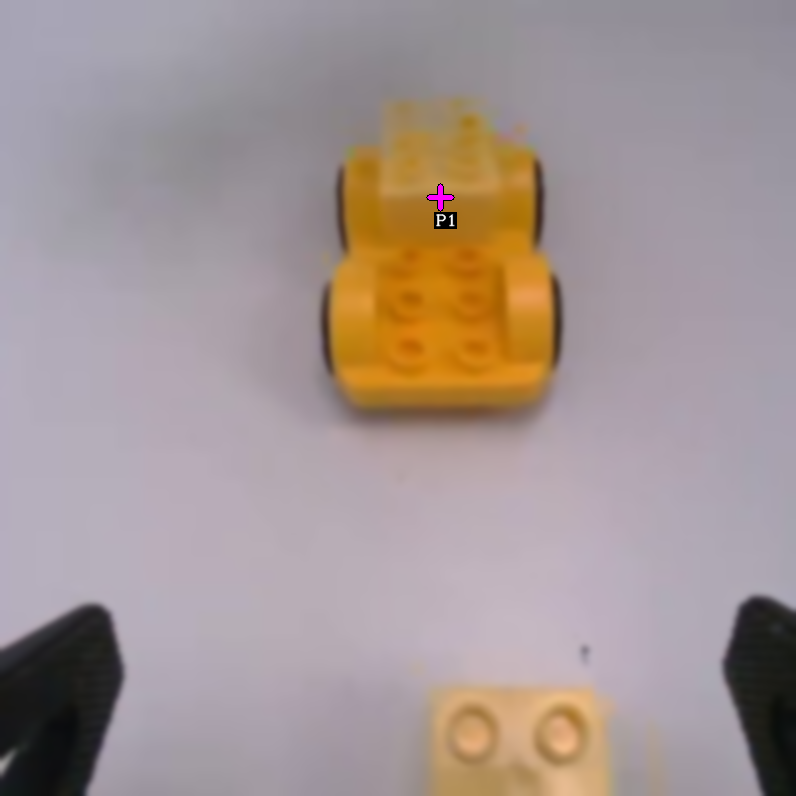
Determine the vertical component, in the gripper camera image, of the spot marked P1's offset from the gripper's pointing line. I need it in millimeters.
up 46
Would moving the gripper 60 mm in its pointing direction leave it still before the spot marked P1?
Yes
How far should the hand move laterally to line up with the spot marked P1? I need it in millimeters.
right 4
